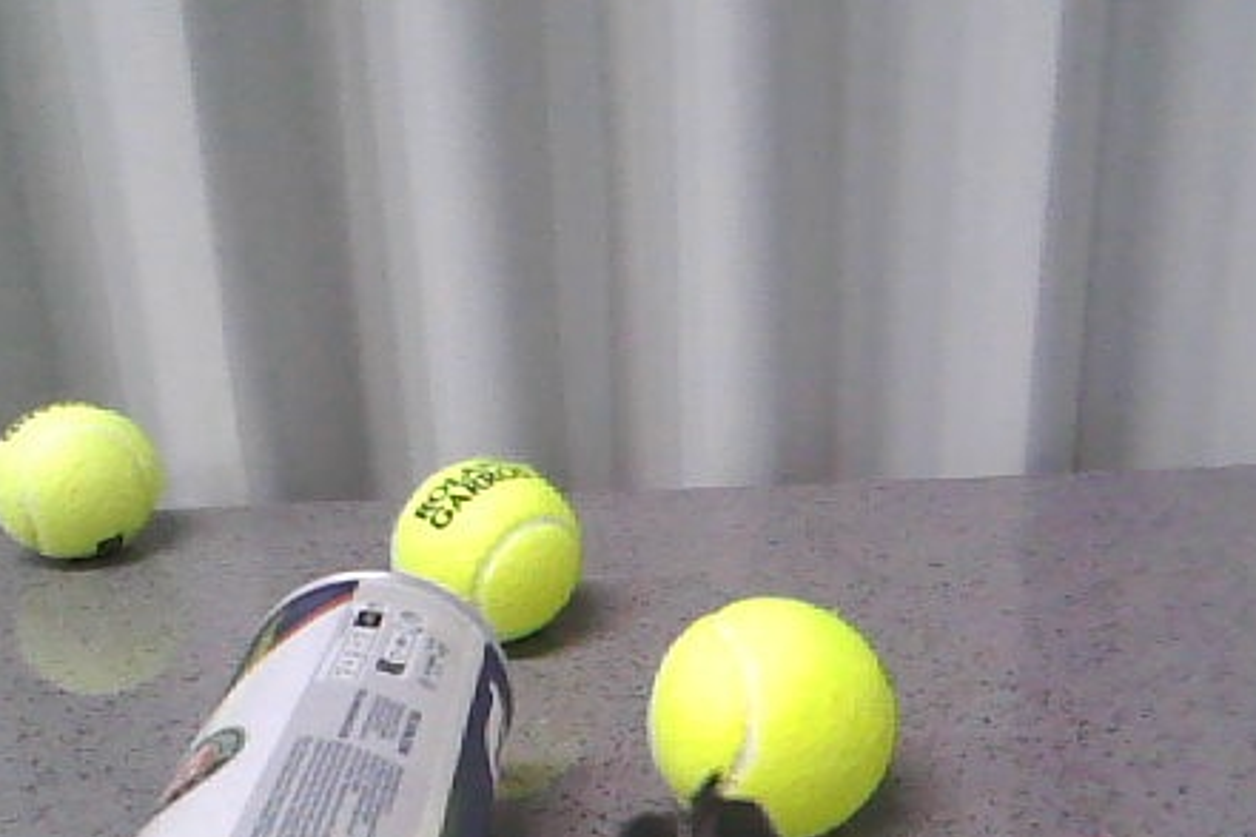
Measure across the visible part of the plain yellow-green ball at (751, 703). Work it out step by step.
Actual span ≈ 6.7 cm
Endpoints: (659, 666), (891, 759)
Span in the image = √((891 − 659)² + (759 − 666)²) = 250 px
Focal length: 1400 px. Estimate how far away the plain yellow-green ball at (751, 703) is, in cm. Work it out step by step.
Depth = focal length × actual span / span in the image = 1400 × 6.7 / 250 = 37.5 cm
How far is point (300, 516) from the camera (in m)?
0.656
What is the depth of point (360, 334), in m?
0.678
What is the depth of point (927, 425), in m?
0.691
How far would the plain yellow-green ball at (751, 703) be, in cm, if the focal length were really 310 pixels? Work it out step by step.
Depth = focal length × actual span / span in the image = 310 × 6.7 / 250 = 8.3 cm
